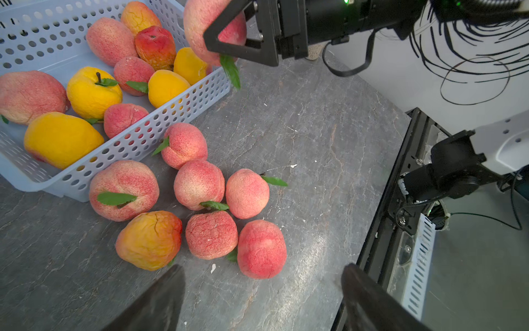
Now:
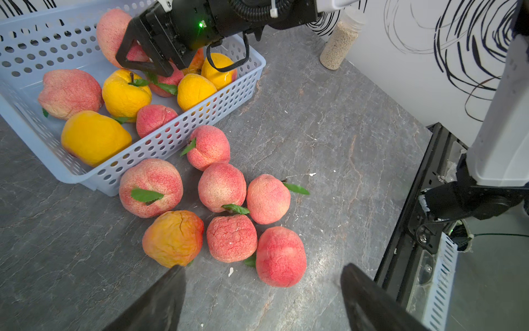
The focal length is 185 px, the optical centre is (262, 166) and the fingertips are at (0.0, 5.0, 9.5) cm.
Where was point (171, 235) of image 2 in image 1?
[145, 236]
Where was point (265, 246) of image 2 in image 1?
[244, 240]
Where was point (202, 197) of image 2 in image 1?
[178, 196]
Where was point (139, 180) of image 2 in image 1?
[108, 183]
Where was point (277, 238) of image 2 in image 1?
[256, 231]
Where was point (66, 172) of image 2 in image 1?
[26, 181]
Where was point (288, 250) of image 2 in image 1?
[267, 242]
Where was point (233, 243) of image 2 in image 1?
[211, 239]
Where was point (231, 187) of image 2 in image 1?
[206, 184]
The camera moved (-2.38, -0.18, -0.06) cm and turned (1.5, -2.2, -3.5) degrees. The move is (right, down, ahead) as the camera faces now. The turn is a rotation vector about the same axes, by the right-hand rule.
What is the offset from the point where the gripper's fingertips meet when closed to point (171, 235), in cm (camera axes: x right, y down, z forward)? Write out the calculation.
Match in image 1: (145, 236)
Lens distortion: small
Without the rotation = (145, 236) rotated by (-1.5, 2.2, 3.5) degrees = (150, 233)
Shift in x = 150 - 171 = -21 px
Pixels from centre = 150 - 262 = -112 px
Depth = (focal length * move right - pixels from centre * move ahead) / shift = (185 * (-2.38) - (-112) * (-0.06)) / (-21) = (-440.3 - 6.72) / (-21) = -447.02 / (-21) = 21.3 cm
Right of the camera ~ -10.5 cm
Down from the camera ~ 7.3 cm
Offset = (right, down, depth) - fingertips = (-10.5, 7.3, 21.3) - (0.0, 5.0, 9.5) = (-10.5, 2.3, 11.8) cm
Is that point where the fingertips would close? no
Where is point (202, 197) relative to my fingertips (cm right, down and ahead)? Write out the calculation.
Match in image 1: (178, 196)
Lens distortion: small
Without the rotation = (178, 196) rotated by (-1.5, 2.2, 3.5) degrees = (184, 196)
Shift in x = 184 - 202 = -18 px
Pixels from centre = 184 - 262 = -78 px
Depth = (focal length * move right - pixels from centre * move ahead) / shift = (185 * (-2.38) - (-78) * (-0.06)) / (-18) = (-440.3 - 4.68) / (-18) = -444.98 / (-18) = 24.7 cm
Right of the camera ~ -8.0 cm
Down from the camera ~ 3.8 cm
Offset = (right, down, depth) - fingertips = (-8.0, 3.8, 24.7) - (0.0, 5.0, 9.5) = (-8.0, -1.2, 15.2) cm
Is that point where the fingertips would close? no
